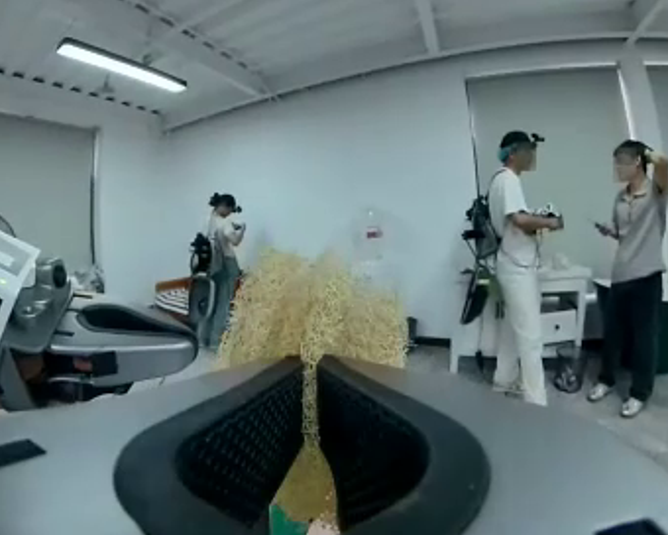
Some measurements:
point (362, 12) observed depth	1.7 metres.
camera range to point (368, 85)	2.5 metres.
camera depth of point (205, 73)	2.4 metres.
point (81, 150) camera range	2.7 metres.
sensor-to-point (77, 174) distance	2.7 metres.
spatial distance point (226, 238) to point (362, 12)	2.2 metres.
lens-to-point (226, 238) distance	2.6 metres.
